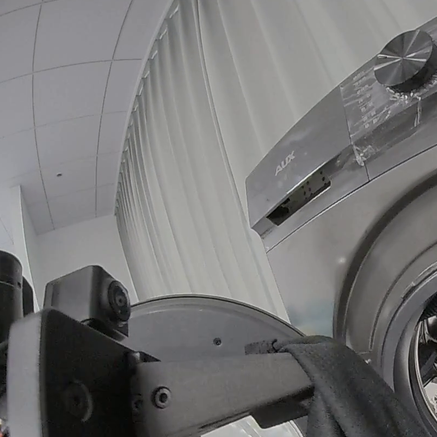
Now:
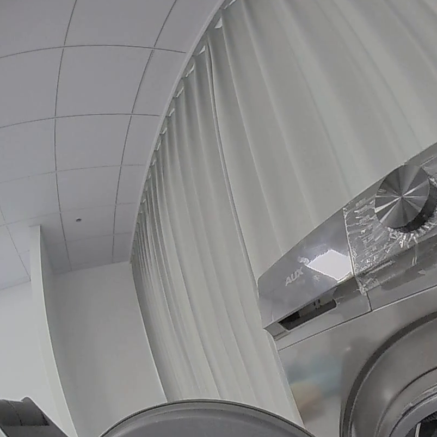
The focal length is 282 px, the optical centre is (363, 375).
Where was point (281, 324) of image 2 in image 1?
[269, 219]
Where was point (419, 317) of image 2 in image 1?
[422, 179]
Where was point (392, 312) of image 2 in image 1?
[391, 179]
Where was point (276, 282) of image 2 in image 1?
[266, 174]
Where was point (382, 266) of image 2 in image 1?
[381, 129]
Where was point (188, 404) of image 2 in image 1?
[166, 301]
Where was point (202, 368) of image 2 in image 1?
hidden
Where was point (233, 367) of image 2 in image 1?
hidden
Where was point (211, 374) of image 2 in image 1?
hidden
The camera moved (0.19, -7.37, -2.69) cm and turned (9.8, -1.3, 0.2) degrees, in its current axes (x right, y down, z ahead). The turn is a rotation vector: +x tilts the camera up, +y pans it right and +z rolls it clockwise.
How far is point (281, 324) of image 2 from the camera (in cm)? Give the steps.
Match in image 1: (269, 219)
Lens distortion: too large to triangulate
Estimated depth ~ 40.2 cm
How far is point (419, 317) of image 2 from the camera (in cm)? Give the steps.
Match in image 1: (422, 179)
Lens distortion: too large to triangulate
Estimated depth ~ 25.8 cm
